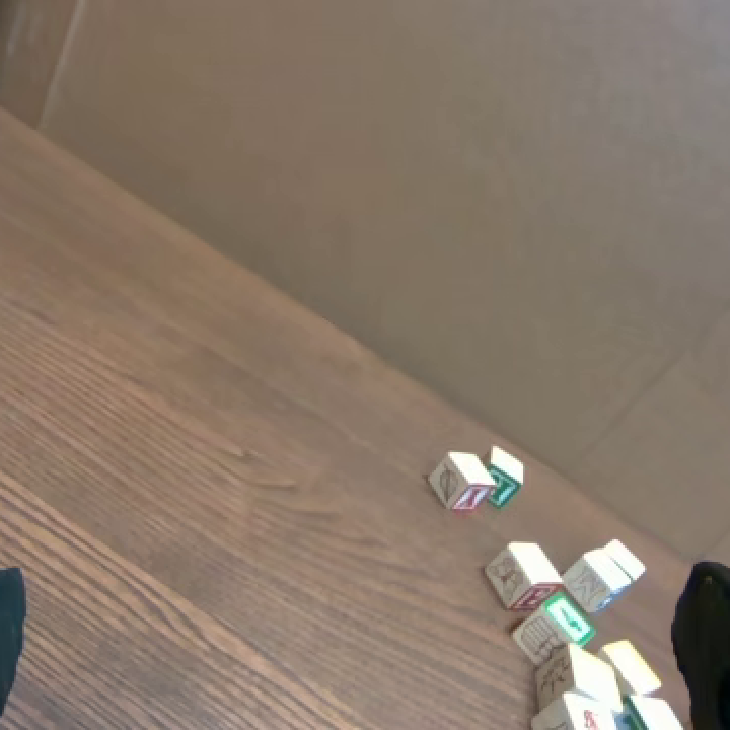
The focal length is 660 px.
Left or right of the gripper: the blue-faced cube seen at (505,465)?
right
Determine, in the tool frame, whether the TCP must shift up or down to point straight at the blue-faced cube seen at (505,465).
down
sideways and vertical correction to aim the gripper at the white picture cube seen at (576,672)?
right: 13.4 centimetres, then down: 22.6 centimetres
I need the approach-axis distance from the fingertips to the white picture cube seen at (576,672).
17.0 centimetres
